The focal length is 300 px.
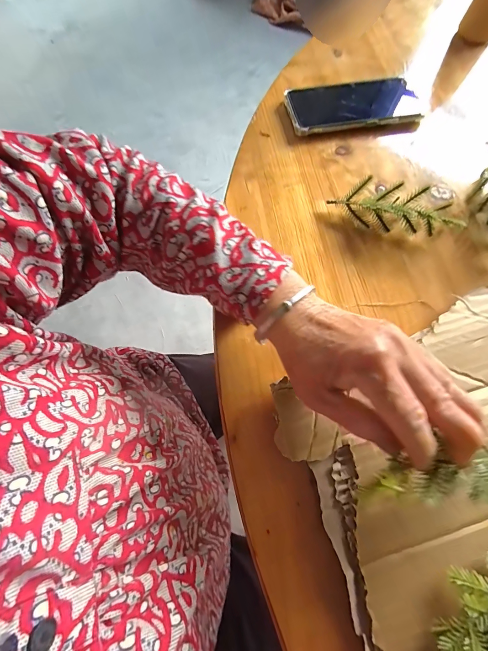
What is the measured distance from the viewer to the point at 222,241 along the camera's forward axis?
217mm

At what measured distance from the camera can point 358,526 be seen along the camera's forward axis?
8.29 inches

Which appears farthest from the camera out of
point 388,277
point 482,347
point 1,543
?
point 388,277

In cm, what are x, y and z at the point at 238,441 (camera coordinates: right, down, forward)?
(-0.4, 9.3, 24.0)

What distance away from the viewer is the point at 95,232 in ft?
0.697

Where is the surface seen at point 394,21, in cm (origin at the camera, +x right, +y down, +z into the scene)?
(23.9, -48.2, 47.3)

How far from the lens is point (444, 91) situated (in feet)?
1.650

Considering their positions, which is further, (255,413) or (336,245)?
(336,245)

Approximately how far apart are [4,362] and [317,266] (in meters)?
0.265

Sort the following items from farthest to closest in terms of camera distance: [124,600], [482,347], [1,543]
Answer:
[482,347] > [124,600] > [1,543]

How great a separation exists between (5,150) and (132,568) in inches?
10.37

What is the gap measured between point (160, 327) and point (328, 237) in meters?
0.852

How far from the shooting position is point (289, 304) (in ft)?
0.677

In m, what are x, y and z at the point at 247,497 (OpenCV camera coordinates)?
(0.003, 0.131, 0.227)

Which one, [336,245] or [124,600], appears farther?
[336,245]

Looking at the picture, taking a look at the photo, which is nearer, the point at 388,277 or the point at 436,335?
the point at 436,335

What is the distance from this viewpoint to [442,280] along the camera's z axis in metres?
0.300

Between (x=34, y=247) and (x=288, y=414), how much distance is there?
0.203m

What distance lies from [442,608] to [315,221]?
32.8cm

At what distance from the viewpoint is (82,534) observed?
0.162m

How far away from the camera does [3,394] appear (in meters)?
0.152

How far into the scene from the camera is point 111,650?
0.150m

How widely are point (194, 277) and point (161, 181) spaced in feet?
0.249
